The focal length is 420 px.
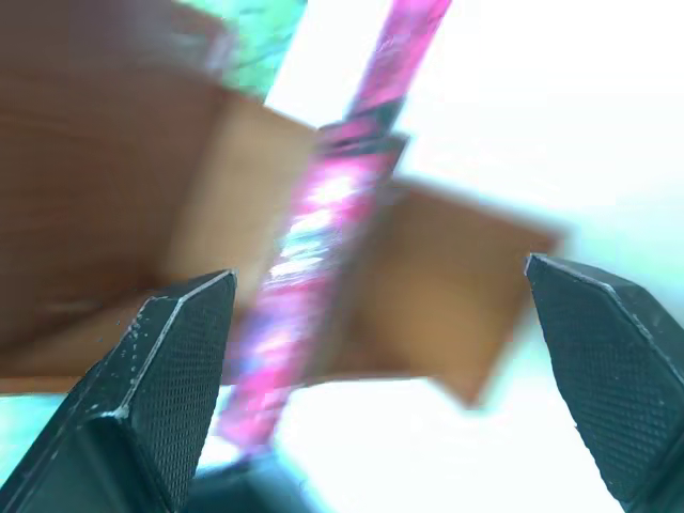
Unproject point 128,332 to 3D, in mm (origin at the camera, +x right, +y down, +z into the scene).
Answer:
(-36, 13, 71)

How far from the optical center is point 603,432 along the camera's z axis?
7.5 cm

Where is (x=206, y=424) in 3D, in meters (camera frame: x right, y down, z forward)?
(-0.028, 0.035, 0.087)

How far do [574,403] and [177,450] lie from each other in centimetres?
7.6

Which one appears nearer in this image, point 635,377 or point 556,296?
point 635,377

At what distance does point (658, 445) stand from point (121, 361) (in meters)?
0.083

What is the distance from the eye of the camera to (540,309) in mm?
100

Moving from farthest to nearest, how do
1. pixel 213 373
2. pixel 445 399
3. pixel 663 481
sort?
pixel 445 399 → pixel 213 373 → pixel 663 481

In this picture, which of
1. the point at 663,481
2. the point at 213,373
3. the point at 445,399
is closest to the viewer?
the point at 663,481

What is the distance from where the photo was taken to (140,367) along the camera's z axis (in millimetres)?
62

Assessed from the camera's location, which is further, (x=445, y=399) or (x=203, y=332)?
(x=445, y=399)

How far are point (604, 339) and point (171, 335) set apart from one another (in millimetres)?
75

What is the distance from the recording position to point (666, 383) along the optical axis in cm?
6.3

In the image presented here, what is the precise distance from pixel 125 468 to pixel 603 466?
0.080 m

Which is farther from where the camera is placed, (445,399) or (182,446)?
(445,399)

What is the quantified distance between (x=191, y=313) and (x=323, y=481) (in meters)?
0.388

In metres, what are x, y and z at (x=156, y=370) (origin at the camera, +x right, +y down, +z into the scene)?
(-0.028, 0.017, 0.064)

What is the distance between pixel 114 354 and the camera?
67mm

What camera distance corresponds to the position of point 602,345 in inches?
2.93

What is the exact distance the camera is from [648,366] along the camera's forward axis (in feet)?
0.209

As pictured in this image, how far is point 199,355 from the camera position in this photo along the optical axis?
0.264 feet

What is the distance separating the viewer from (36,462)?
0.178 ft
